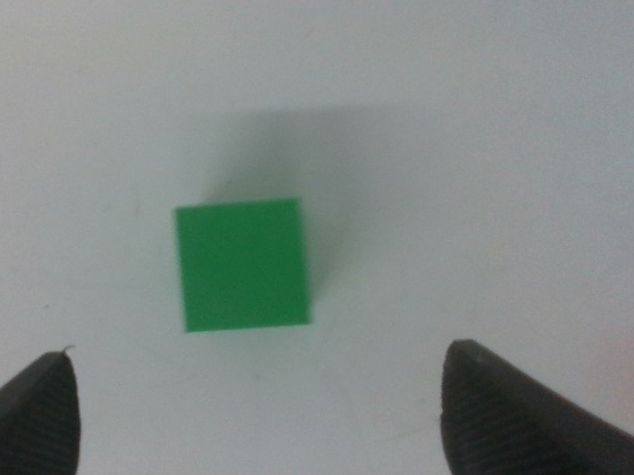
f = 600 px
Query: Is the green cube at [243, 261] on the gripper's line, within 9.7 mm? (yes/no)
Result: no
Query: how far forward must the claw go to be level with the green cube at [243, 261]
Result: about 10.4 cm
